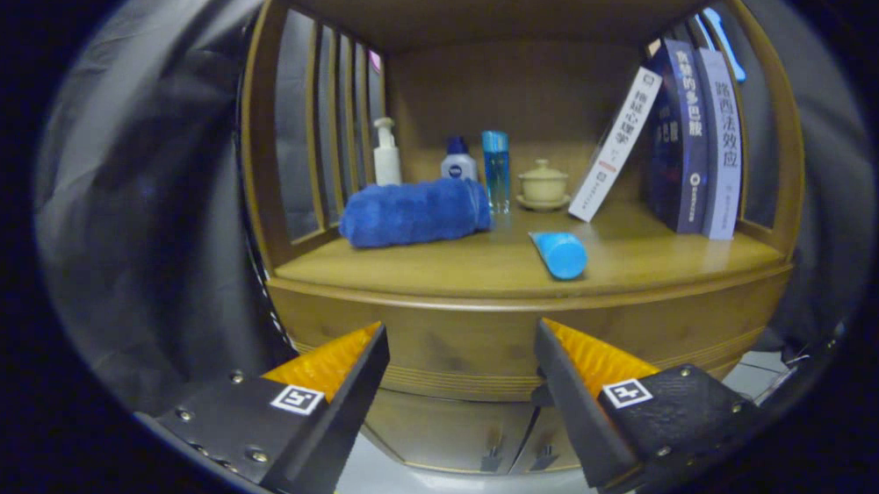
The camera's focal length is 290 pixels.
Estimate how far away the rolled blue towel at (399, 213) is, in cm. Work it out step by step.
Physical size ≈ 16.5 cm
Opposite edges: (339, 219), (488, 206)
Apparent size = √((488 − 339)² + (219 − 206)²) = 150 px
Distance = focal length × physical size / apparent size = 290 × 16.5 / 150 = 31.9 cm
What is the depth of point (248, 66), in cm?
18.1
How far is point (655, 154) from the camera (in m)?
0.35
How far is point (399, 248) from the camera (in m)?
0.30
